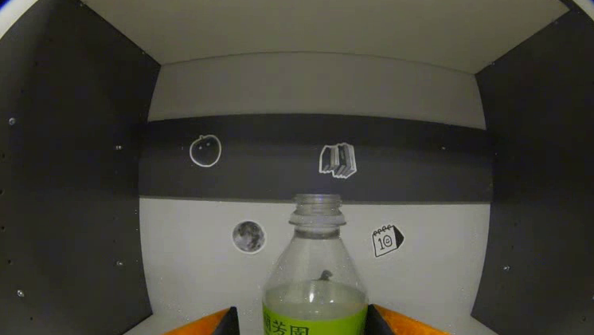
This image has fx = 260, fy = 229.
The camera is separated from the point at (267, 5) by two hundred nineteen millimetres.
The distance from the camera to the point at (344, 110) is three hundred one millimetres.
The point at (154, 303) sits two hundred seventy-three millimetres from the camera.
